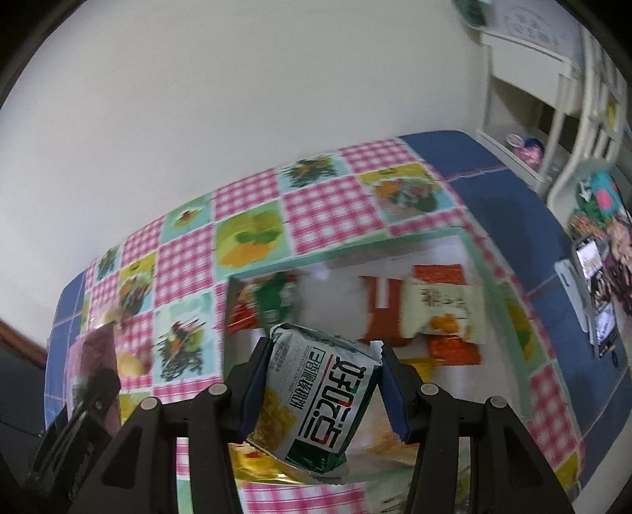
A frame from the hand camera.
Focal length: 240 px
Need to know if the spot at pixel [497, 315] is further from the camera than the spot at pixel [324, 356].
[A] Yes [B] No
A
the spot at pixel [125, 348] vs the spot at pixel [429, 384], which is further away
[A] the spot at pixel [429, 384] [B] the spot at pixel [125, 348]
B
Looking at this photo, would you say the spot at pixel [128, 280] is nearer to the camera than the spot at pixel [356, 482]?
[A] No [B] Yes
A
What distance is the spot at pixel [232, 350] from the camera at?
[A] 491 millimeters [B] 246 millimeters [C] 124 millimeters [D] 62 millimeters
B
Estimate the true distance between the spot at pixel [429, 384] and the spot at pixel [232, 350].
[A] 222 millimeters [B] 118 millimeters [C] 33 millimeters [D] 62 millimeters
A
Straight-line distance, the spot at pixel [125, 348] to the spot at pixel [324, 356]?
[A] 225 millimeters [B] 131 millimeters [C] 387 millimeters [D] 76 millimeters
C
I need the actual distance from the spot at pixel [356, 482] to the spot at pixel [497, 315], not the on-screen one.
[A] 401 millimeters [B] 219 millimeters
B
